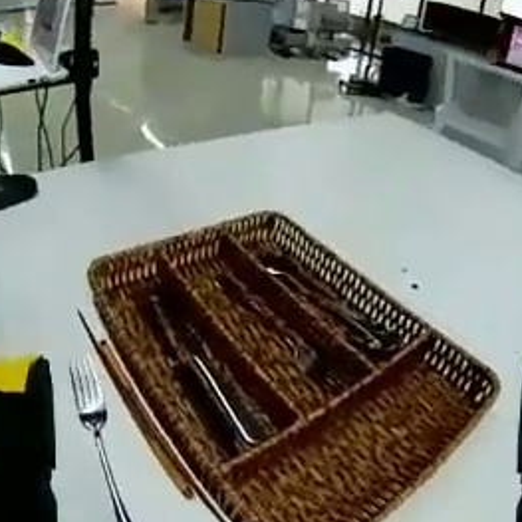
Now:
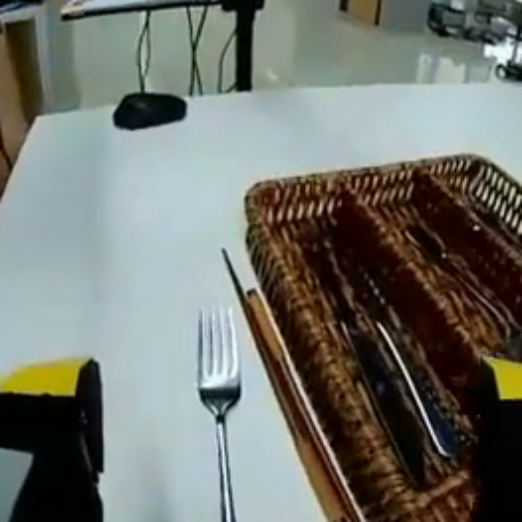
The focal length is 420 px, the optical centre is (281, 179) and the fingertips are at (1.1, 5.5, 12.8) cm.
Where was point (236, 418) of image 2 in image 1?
[106, 432]
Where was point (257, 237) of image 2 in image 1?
[99, 302]
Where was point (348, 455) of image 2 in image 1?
[181, 446]
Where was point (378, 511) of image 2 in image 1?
[206, 480]
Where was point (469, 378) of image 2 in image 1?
[259, 388]
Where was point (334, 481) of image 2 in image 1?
[178, 465]
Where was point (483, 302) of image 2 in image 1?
[276, 330]
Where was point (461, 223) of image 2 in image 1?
[253, 272]
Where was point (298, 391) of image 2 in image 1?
[145, 409]
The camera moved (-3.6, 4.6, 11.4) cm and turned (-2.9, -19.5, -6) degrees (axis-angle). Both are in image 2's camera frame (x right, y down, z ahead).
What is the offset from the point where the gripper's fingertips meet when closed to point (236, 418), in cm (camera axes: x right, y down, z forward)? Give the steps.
In image 1: (106, 432)
Lens distortion: too large to triangulate
Estimated depth ≈ 21.7 cm
Right of the camera ≈ -2.6 cm
Down from the camera ≈ 14.1 cm
Offset = (right, down, depth) - fingertips = (-2.6, 14.1, 21.7) - (1.1, 5.5, 12.8) = (-3.7, 8.6, 8.9) cm
Between the fingers? no
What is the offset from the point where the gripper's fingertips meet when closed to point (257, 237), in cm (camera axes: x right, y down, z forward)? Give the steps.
In image 1: (99, 302)
Lens distortion: too large to triangulate
Estimated depth ≈ 30.8 cm
Right of the camera = (x - centre x) × depth / focal length = (257 - 281) × 30.8 / 420 = -1.8 cm
Down from the camera = (y - centre y) × depth / focal length = (237 - 179) × 30.8 / 420 = 4.3 cm
Offset = (right, down, depth) - fingertips = (-1.8, 4.3, 30.8) - (1.1, 5.5, 12.8) = (-2.9, -1.2, 18.0) cm
Between the fingers? no
